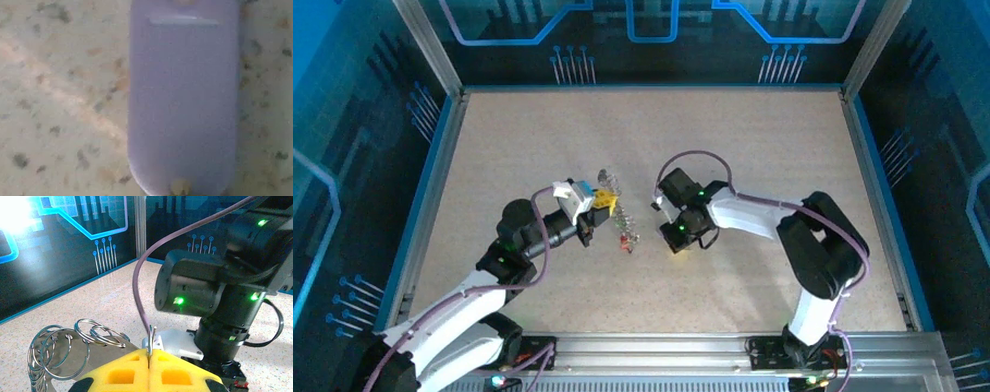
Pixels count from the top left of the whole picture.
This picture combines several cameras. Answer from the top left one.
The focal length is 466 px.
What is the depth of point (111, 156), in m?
0.10
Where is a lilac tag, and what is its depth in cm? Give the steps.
Position in the image: (183, 78)
Endpoints: (130, 78), (239, 79)
Span in the image = √((239 - 130)² + (79 - 78)²) = 109 px
Actual span ≈ 2.2 cm
Distance from the camera = focal length · actual span / span in the image = 466 · 2.2 / 109 = 9.4 cm
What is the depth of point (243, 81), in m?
0.10
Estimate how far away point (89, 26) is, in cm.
9.9
